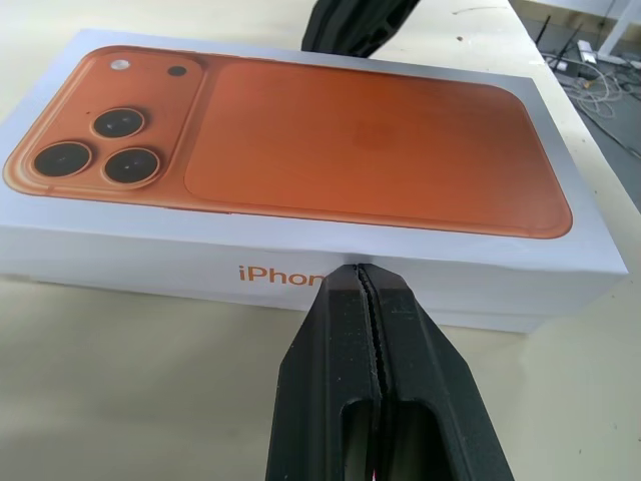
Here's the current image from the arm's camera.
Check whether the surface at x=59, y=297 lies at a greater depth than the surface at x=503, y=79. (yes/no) No
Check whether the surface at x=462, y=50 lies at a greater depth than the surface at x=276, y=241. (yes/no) Yes
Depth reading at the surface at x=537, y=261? 9.6 cm
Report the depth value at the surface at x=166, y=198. 10.0 cm
